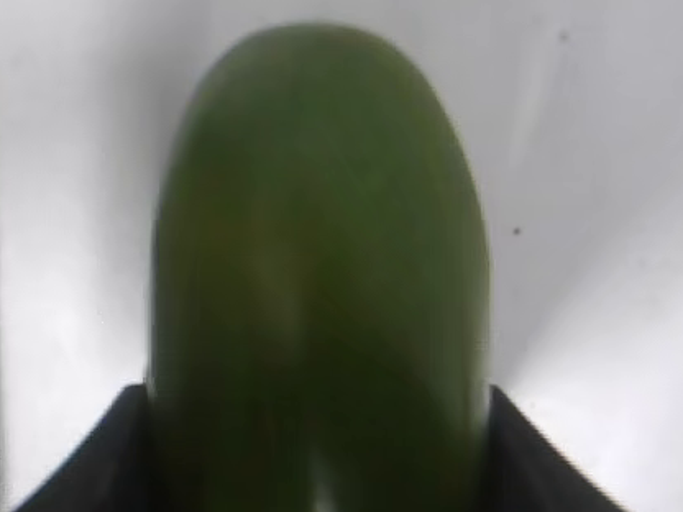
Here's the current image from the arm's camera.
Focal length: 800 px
The real-world distance between the spot at pixel x=619, y=53 and the spot at pixel x=32, y=427 is approximately 10.8 cm.
The camera is separated from the spot at pixel x=619, y=53 by 10.3 cm.
Measured from the camera, the spot at pixel x=271, y=109 is 8.7 cm away.
The vector from the spot at pixel x=265, y=0 to the spot at pixel x=586, y=130 has a length of 4.5 cm.
Straight-line distance, the spot at pixel x=531, y=265 to the spot at pixel x=444, y=396: 3.7 cm.
Measured from the camera, the farther of the spot at pixel x=265, y=0 and the spot at pixel x=32, y=427 is the spot at pixel x=32, y=427.
